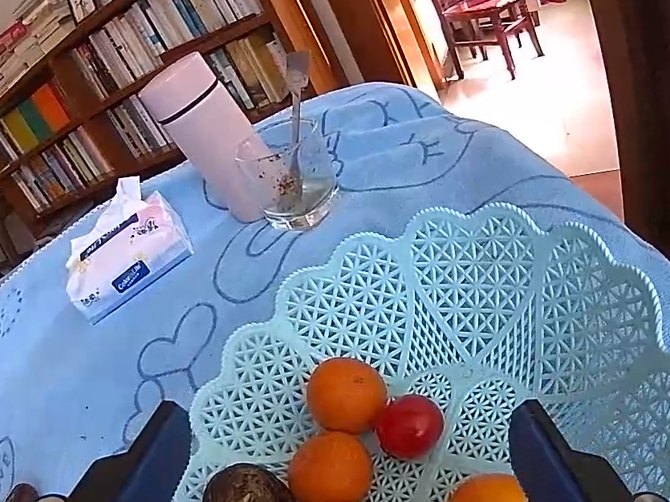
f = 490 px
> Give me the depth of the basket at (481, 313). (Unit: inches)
9.4 inches
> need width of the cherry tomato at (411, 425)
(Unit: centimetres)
3.0 centimetres
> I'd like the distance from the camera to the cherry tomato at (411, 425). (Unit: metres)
0.205 metres
